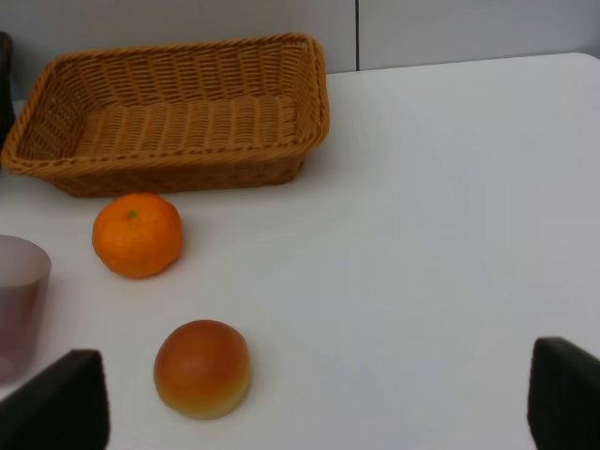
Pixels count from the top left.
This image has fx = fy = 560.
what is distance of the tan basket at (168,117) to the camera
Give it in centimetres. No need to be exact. 59 centimetres
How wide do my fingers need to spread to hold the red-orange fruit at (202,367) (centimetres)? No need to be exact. 6 centimetres
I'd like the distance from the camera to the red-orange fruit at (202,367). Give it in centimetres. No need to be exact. 36 centimetres
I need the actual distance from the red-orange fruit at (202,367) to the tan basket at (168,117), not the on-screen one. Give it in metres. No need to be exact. 0.31 metres
